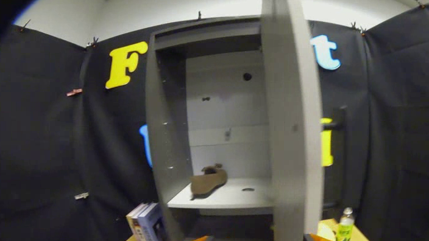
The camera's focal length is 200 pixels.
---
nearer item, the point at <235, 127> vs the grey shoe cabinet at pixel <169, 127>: grey shoe cabinet at pixel <169, 127>
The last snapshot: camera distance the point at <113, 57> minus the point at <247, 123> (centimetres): 27.8
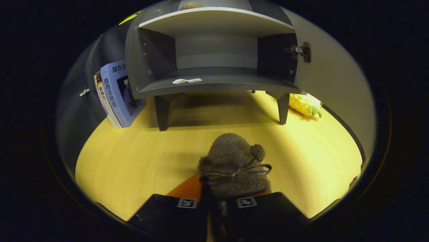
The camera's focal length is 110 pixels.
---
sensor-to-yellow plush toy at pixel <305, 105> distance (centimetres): 29.4
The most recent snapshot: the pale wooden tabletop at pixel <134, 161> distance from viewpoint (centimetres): 17.9
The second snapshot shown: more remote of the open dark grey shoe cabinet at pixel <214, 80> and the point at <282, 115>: point at <282, 115>
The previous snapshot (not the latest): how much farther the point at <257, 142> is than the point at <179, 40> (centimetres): 18.7
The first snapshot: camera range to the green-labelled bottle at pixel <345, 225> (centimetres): 48.8
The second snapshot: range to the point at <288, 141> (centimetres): 22.9
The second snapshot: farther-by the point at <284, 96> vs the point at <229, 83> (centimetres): 6.1
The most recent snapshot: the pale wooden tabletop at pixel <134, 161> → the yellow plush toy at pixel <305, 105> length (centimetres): 54.2
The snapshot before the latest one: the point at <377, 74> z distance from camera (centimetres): 81.9
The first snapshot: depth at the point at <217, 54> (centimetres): 84.8
